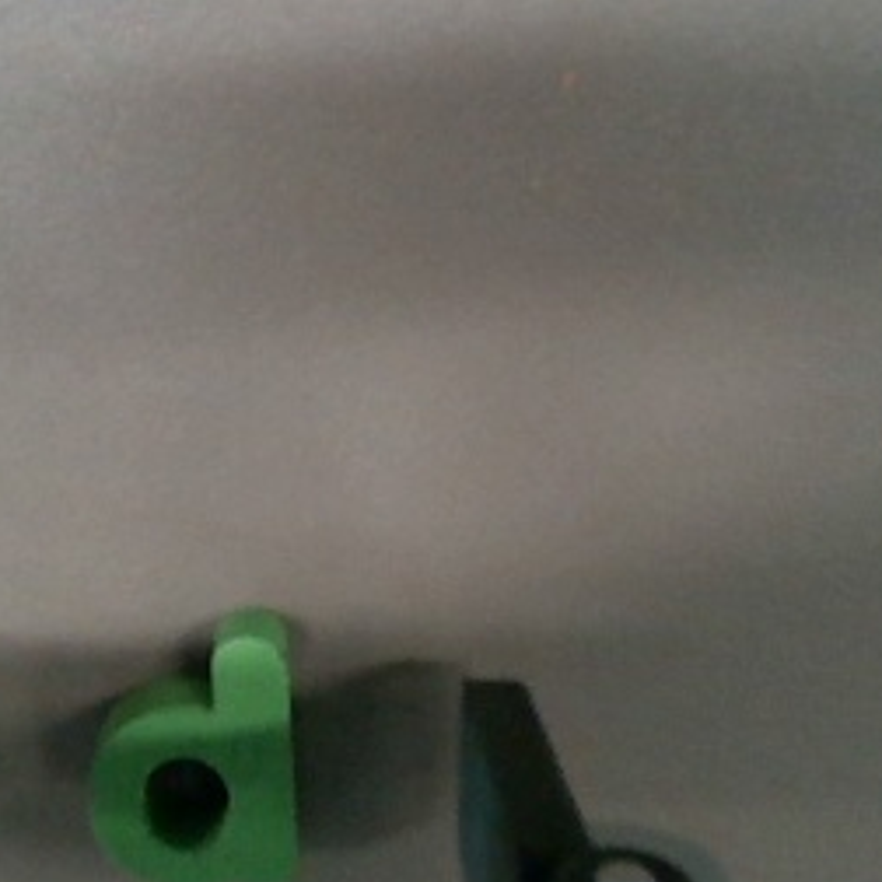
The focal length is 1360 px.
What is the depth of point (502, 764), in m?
0.132
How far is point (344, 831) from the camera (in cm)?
16.4
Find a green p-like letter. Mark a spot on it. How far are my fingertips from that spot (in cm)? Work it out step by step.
Where the fingertips would meet: pixel (182, 740), depth ≈ 16.4 cm
Green p-like letter: pixel (197, 757), depth ≈ 15.5 cm
Forward = object depth − fingertip depth = 15.5 − 16.4 = -0.9 cm
Right of the fingertips ≈ 0.2 cm
Down from the fingertips ≈ -0.1 cm
Distance = √(forward² + right² + down²) = √((-0.9)² + 0.2² + (-0.1)²) = 0.9 cm
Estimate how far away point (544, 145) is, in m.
0.148
